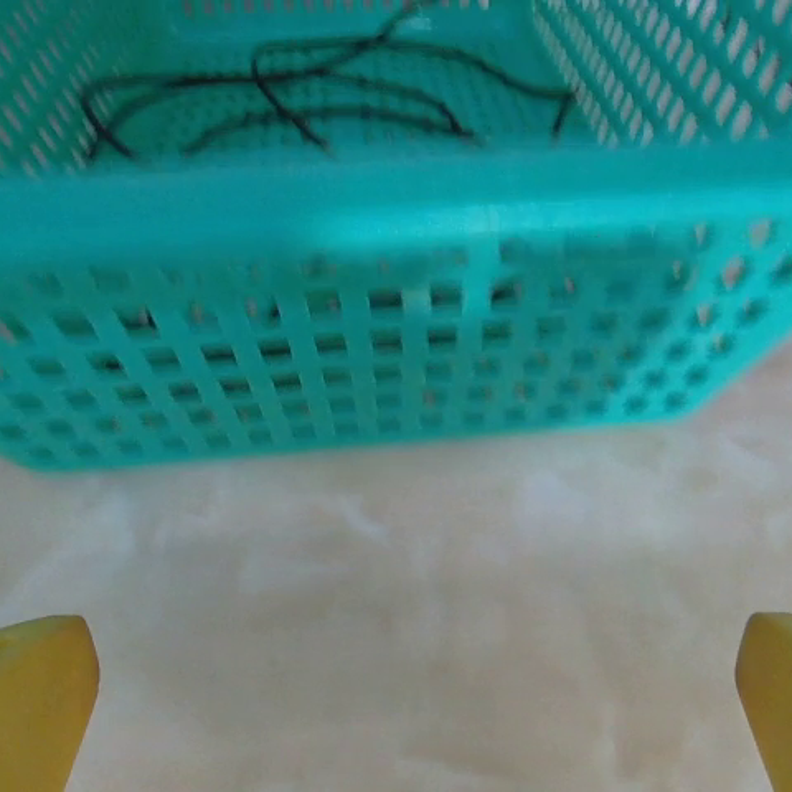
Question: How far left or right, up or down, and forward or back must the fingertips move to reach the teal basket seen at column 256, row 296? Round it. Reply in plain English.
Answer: To get to the teal basket seen at column 256, row 296: 0.03 metres to the left, 0.04 metres up and 0.04 metres forward.

